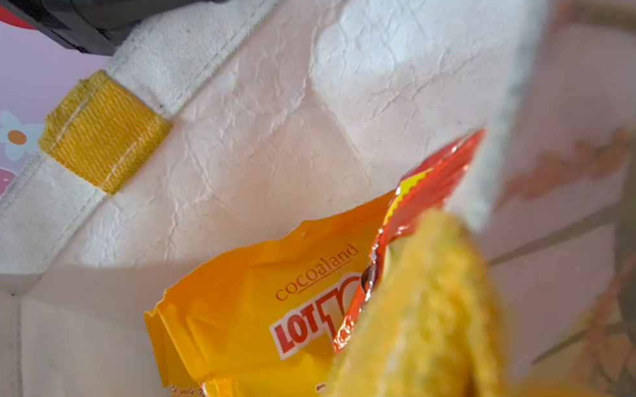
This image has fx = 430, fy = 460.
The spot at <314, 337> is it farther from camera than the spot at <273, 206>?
nope

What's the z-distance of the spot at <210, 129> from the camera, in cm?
19.2

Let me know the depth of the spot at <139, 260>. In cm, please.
22.2

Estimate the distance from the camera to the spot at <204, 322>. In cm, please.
19.4

